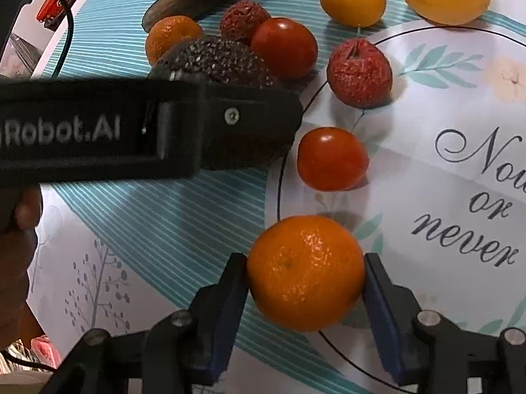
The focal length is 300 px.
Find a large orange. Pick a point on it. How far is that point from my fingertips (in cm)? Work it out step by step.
Where the fingertips would meet: pixel (306, 264), depth ~ 12.9 cm
Large orange: pixel (306, 268), depth ~ 9.6 cm
Ahead = object depth - fingertip depth = 9.6 - 12.9 = -3.3 cm
Right of the fingertips ~ 0.0 cm
Down from the fingertips ~ -0.8 cm
Total distance = sqrt(ahead**2 + right**2 + down**2) = sqrt((-3.3)**2 + 0.0**2 + (-0.8)**2) = 3.4 cm
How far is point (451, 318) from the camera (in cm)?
11.0
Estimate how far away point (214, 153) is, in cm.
11.4
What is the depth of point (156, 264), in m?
0.154
